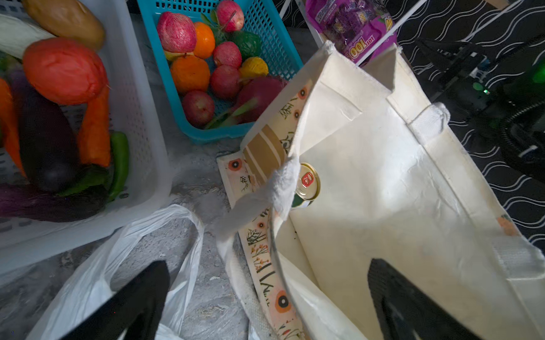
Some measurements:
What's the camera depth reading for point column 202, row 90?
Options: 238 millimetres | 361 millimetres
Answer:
361 millimetres
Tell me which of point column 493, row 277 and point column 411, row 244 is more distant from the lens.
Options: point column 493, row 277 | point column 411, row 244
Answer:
point column 411, row 244
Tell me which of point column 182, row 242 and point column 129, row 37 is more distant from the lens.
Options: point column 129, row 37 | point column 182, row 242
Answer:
point column 182, row 242
